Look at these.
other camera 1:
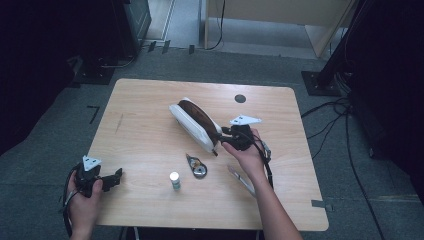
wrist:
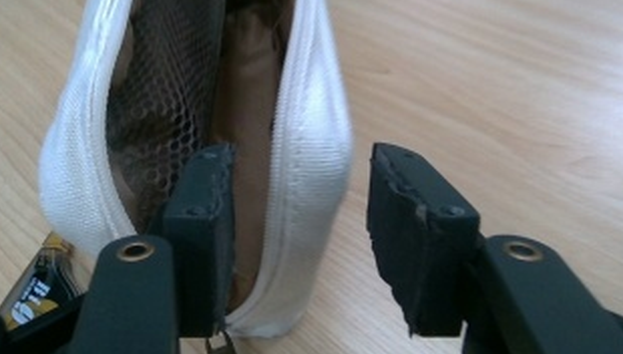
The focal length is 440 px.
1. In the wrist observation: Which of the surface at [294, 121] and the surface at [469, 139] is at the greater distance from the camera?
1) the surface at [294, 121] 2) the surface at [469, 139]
2)
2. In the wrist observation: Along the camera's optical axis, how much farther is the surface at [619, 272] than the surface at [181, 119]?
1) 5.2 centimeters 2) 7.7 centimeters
1)
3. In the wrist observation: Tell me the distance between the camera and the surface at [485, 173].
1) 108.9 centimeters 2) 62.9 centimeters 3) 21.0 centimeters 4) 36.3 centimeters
3)
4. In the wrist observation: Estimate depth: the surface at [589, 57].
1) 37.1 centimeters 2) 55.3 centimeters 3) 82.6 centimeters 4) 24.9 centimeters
4)
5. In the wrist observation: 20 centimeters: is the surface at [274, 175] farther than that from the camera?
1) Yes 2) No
2)
